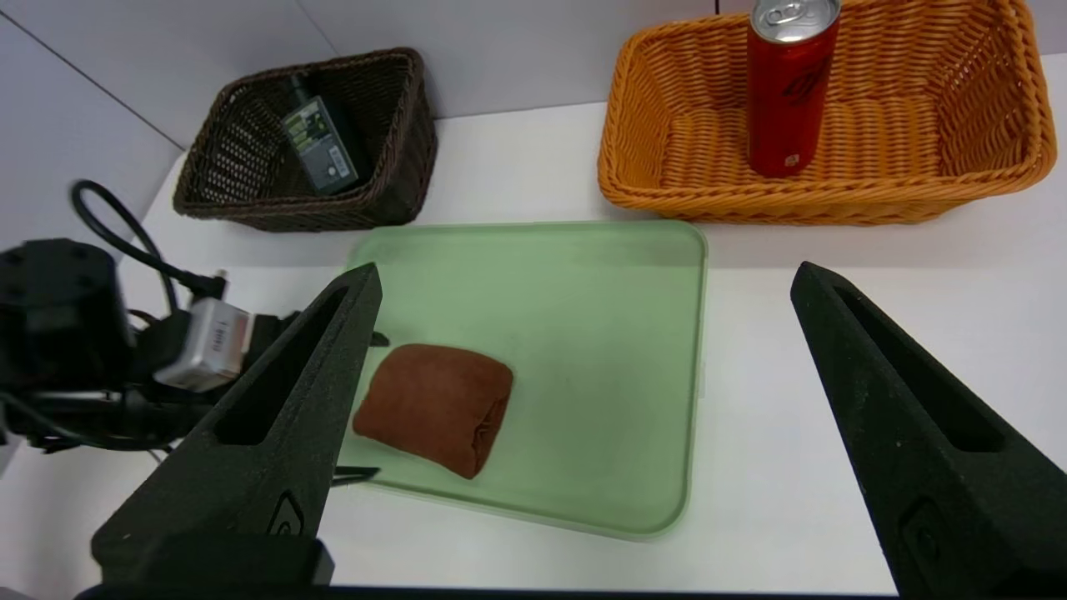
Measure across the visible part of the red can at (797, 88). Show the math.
Physical span ≈ 5.3 cm
Opposite edges: (748, 87), (825, 90)
Span in the image = √((825 - 748)² + (90 - 87)²) = 77 px
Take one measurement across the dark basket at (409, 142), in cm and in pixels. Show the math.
Physical span ≈ 29.6 cm
Opposite edges: (182, 168), (435, 131)
Span in the image = √((435 - 182)² + (168 - 131)²) = 256 px
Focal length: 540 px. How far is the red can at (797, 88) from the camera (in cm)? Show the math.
Distance = focal length × physical span / span in the image = 540 × 5.3 / 77 = 37.2 cm
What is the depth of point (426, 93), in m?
0.637
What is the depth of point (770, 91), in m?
0.387
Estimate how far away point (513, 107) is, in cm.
63.2
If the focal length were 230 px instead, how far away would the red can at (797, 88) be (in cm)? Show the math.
Distance = focal length × physical span / span in the image = 230 × 5.3 / 77 = 15.8 cm
